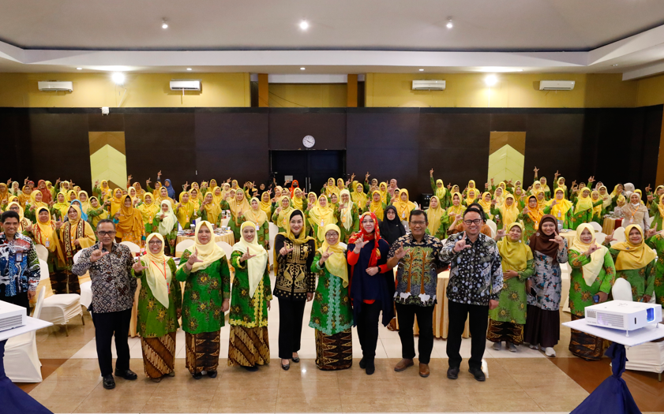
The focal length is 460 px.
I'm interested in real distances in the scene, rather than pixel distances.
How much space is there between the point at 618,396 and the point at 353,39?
1148cm

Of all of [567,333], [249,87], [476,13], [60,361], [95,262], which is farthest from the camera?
[249,87]

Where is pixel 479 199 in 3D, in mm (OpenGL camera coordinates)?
(3258, 153, -10415)

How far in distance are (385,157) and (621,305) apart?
1251 centimetres

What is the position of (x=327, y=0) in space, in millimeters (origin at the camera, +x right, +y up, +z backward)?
(-119, 4763, -10754)

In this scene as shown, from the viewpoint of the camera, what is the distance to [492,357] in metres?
4.88

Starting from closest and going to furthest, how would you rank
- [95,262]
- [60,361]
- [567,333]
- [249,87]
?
1. [95,262]
2. [60,361]
3. [567,333]
4. [249,87]

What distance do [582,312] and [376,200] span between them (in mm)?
5496

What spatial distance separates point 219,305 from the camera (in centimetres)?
424

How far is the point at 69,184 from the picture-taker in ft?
40.2

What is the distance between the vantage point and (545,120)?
15.8 meters

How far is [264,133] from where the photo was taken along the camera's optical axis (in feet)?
49.9

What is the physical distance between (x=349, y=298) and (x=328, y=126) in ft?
37.8

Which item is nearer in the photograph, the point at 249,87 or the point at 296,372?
the point at 296,372

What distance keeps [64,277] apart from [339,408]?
4917mm

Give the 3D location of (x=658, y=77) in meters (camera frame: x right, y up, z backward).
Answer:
(10.24, 4.07, -15.12)

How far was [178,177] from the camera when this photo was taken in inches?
605

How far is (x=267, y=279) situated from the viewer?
4.47m

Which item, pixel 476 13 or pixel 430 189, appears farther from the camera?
pixel 430 189

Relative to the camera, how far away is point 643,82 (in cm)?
1579

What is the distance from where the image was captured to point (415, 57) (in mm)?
13949

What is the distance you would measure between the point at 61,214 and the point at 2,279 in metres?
4.21
